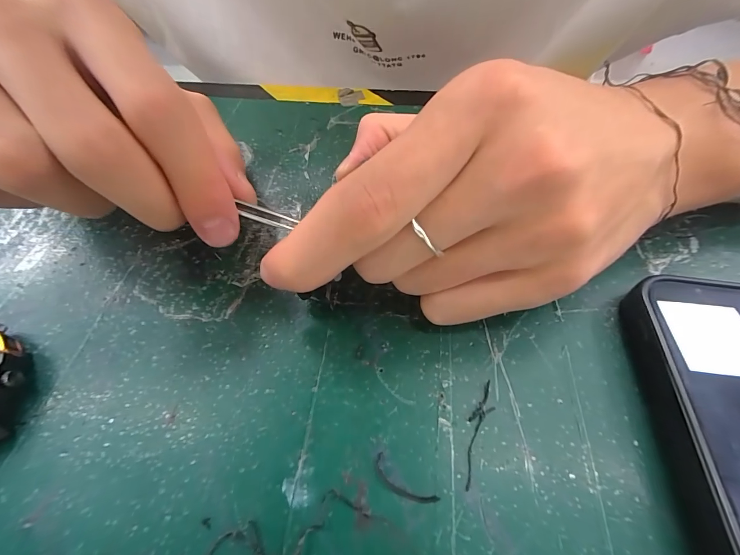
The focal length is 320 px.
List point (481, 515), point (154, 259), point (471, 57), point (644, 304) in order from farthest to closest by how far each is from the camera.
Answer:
point (471, 57) > point (154, 259) > point (644, 304) > point (481, 515)

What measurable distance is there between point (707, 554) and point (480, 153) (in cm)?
11.1

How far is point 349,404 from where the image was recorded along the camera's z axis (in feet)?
0.341

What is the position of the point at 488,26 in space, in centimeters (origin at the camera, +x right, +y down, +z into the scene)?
(7.5, -15.8, 20.0)

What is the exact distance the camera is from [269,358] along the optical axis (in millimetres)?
113

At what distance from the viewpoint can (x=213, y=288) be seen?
0.128m

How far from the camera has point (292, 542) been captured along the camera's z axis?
0.275 ft

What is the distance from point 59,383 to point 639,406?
0.191 meters

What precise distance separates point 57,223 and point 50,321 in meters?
0.056

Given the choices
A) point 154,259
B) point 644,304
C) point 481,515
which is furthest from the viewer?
point 154,259

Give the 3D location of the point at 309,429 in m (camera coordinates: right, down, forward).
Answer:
(-0.019, 0.048, 0.099)

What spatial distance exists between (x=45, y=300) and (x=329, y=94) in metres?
0.188

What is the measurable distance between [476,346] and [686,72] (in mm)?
130

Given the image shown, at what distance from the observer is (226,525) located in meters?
0.086

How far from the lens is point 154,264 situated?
0.136 metres

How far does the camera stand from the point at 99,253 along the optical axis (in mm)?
141

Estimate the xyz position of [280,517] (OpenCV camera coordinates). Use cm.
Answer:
(-2.4, 6.6, 8.7)

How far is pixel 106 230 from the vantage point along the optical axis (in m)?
0.148

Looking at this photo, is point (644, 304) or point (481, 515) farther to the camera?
point (644, 304)

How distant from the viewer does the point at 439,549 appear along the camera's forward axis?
0.270ft

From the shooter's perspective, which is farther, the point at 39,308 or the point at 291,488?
the point at 39,308

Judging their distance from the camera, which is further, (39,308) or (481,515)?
(39,308)

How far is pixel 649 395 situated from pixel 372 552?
0.095 m
